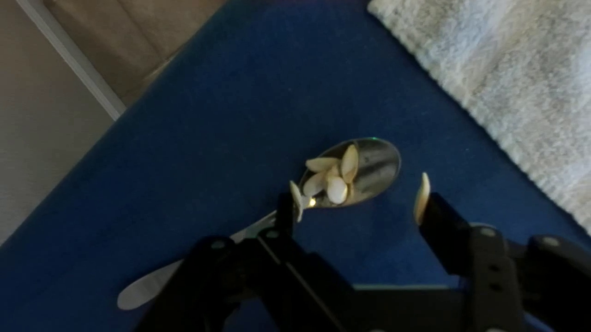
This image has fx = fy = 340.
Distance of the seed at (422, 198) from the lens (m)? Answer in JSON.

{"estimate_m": 0.166}

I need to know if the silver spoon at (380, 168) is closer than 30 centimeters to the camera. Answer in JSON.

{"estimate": true}

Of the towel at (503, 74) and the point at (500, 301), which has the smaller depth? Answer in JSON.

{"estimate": "point at (500, 301)"}

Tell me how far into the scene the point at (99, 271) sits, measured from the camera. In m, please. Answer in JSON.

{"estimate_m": 0.192}

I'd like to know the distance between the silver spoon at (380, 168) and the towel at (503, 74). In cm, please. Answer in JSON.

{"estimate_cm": 7.9}

